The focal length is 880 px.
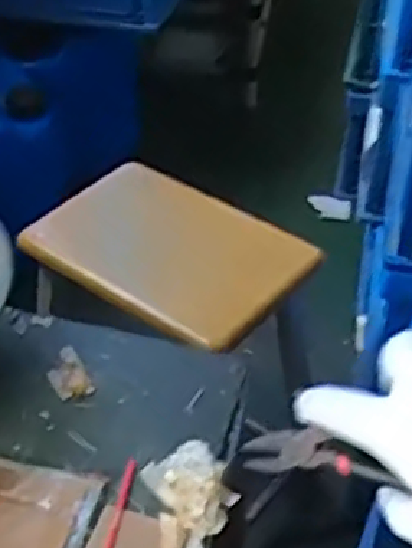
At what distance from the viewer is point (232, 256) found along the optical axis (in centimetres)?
105.1

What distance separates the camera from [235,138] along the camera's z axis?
208.0 centimetres

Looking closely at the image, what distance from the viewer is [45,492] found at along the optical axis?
1.440 ft

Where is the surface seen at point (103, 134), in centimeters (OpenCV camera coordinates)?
(-20.7, -27.9, 177.8)

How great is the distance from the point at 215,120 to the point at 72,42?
504 millimetres

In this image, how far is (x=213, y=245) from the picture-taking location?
106.3cm

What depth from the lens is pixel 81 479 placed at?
17.45 inches

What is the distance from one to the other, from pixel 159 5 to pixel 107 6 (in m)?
0.089

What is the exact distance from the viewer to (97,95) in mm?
1724

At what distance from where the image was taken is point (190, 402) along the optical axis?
1.606 feet

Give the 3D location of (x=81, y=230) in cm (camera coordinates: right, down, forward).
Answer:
(-15.2, -5.2, 106.9)

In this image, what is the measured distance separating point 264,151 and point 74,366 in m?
1.659

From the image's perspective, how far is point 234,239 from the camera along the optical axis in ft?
3.467

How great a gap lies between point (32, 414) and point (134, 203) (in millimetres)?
634

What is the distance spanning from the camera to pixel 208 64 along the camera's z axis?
2.016m

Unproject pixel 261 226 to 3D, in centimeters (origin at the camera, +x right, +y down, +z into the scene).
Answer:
(6.5, -5.5, 104.9)

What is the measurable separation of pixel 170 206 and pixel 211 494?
2.244 ft

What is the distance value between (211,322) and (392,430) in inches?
24.01
